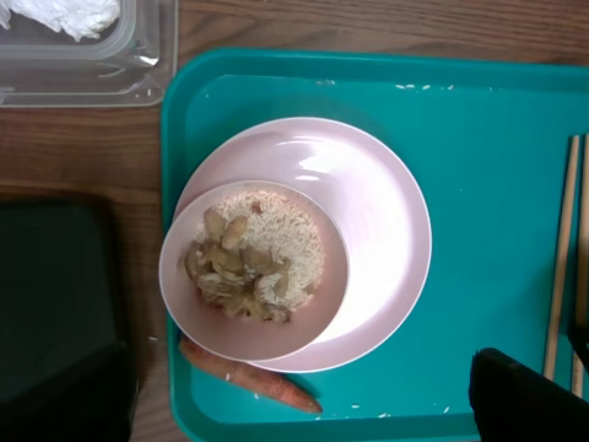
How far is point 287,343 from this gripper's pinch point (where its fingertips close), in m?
0.183

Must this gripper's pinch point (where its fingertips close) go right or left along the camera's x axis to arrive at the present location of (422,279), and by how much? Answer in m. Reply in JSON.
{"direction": "right", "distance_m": 0.094}

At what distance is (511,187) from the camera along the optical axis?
0.308m

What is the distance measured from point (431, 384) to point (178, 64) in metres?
0.320

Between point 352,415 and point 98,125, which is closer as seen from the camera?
point 98,125

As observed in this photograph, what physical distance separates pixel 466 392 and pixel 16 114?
0.408 meters

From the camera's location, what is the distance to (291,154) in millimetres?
285

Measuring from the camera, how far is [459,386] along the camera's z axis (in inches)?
13.22

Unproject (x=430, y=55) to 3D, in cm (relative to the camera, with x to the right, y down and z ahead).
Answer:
(9.9, -12.1, 28.8)

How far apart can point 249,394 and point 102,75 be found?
26.1cm

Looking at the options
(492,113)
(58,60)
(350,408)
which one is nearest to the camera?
(58,60)

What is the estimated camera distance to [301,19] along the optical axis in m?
0.278

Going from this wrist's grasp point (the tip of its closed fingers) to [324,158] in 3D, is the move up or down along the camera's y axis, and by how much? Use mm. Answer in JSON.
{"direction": "up", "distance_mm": 79}

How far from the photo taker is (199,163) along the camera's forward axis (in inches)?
11.27

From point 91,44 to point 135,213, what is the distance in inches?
4.54

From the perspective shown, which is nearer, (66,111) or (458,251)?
(66,111)

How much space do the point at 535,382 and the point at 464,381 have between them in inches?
11.87

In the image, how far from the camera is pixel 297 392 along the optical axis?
1.012 ft

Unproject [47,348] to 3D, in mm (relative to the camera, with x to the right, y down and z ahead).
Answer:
(-183, 94, 297)

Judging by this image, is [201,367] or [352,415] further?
[352,415]

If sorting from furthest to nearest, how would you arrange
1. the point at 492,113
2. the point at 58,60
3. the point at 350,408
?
the point at 350,408, the point at 492,113, the point at 58,60

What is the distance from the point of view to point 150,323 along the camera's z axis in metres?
0.308

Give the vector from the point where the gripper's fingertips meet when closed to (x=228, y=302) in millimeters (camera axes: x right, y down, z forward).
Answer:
(-47, 22, 181)

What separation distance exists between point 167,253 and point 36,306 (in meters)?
0.119

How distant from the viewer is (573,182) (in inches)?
12.19

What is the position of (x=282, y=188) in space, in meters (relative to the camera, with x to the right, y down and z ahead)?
(-0.008, -0.022, 0.271)

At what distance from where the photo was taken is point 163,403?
0.320 metres
